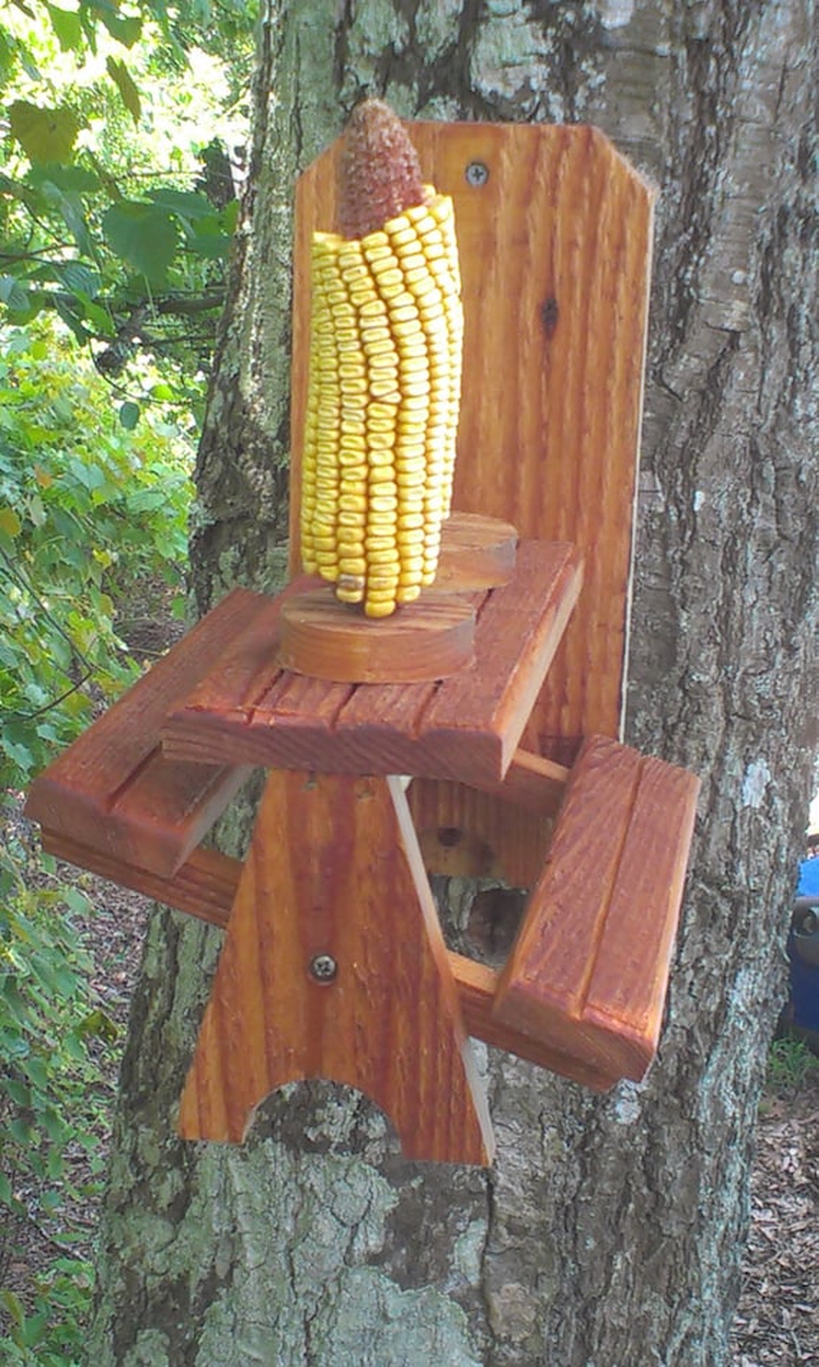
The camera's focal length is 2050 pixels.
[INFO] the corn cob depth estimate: 65.9 centimeters
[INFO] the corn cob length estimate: 16.2 centimeters
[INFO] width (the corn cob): 4.9 centimeters
